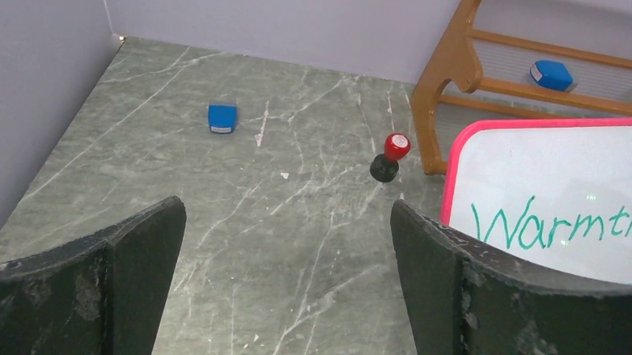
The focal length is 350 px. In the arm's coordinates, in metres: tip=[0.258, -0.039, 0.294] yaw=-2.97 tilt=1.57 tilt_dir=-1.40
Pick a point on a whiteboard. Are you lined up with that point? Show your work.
Whiteboard: pixel (544, 192)
Where the gripper would land, going straight down: (249, 349)
Gap right in the picture ≈ 0.215 m
Gap up in the picture ≈ 0.079 m
Picture right, in the arm's axes = (cos(yaw), sin(yaw)) = (cos(-2.97), sin(-2.97)) = (-0.985, -0.171)
Picture up, in the arm's axes = (-sin(yaw), cos(yaw)) = (0.171, -0.985)
Move = gap right * picture right + gap up * picture up = 0.215 * (-0.985, -0.171) + 0.079 * (0.171, -0.985) = (-0.198, -0.115) m
Goal = tip + move = (0.258, -0.039) + (-0.198, -0.115) = (0.060, -0.154) m
Distance to move = sqrt((-0.198)^2 + (-0.115)^2) = 0.229 m
Lined up (within 0.02 m)? 0.229 >= 0.02, so no
